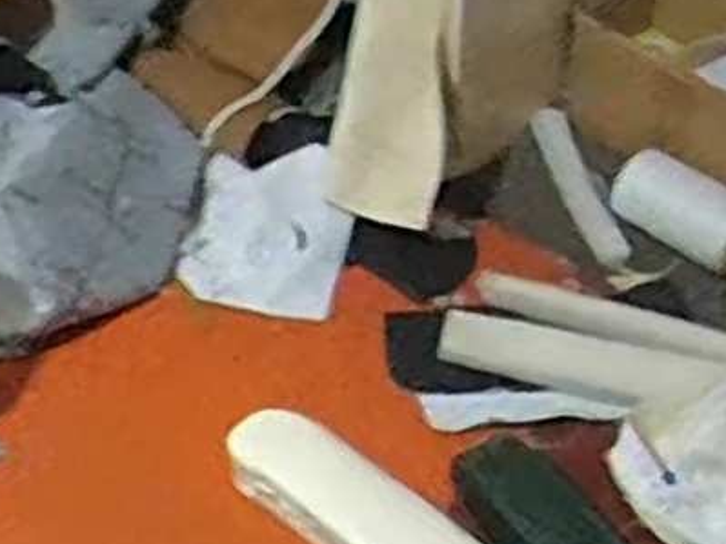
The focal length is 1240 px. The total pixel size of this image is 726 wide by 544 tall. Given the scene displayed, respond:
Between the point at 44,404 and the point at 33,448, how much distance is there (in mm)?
40

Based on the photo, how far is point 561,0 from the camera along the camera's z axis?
49.81 inches

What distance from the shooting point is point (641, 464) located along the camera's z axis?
3.214 feet

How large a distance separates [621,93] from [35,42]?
2.033 feet

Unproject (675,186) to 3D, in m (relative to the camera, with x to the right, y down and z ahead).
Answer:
(0.293, -0.080, 1.164)

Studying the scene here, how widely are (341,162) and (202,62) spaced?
199mm

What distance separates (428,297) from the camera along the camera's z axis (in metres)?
1.150

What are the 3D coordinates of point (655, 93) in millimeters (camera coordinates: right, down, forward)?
(294, -179, 1249)

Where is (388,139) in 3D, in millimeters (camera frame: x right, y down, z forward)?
(24, -126, 1179)

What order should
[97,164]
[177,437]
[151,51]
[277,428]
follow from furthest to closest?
1. [151,51]
2. [97,164]
3. [177,437]
4. [277,428]

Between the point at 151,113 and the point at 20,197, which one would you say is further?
the point at 151,113

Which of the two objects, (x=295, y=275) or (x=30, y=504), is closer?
(x=30, y=504)

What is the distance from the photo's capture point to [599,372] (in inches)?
41.16

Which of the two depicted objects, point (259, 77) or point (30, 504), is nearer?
point (30, 504)

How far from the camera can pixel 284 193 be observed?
119.7 centimetres

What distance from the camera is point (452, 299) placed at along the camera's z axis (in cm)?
112.4

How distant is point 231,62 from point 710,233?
50.2cm

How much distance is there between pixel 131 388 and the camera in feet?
3.470

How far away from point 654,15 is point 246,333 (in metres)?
0.554

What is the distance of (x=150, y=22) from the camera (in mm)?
1301

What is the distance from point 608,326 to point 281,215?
0.331 m

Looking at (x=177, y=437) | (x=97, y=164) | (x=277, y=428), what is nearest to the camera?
(x=277, y=428)

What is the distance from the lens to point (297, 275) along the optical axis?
1.156 m
